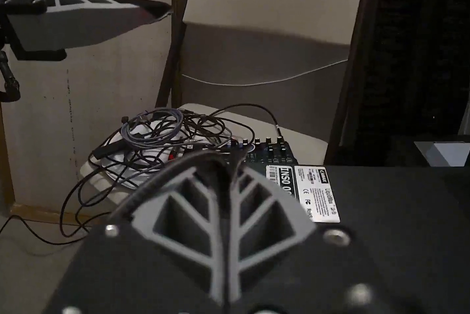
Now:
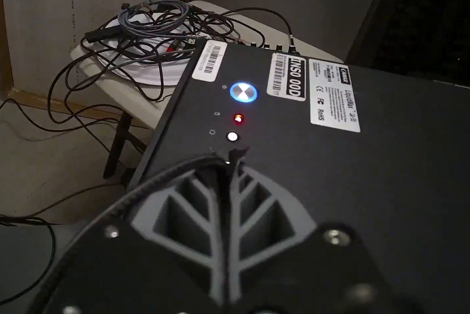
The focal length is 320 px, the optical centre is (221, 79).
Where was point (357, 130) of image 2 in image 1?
[338, 219]
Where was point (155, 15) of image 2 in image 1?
[153, 124]
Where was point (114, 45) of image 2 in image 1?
[121, 159]
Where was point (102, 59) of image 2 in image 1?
[111, 174]
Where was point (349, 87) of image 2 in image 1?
[328, 186]
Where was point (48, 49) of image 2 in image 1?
[49, 162]
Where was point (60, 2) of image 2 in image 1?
[59, 117]
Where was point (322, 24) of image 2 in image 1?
[303, 105]
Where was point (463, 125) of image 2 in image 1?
[419, 199]
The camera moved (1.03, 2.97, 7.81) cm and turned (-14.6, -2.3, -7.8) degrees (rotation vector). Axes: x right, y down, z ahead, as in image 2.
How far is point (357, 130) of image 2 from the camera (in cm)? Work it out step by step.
In image 1: (338, 219)
Lens distortion: too large to triangulate
Depth ≈ 18.8 cm
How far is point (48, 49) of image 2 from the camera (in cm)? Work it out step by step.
In image 1: (49, 162)
Lens distortion: too large to triangulate
Depth ≈ 104.2 cm
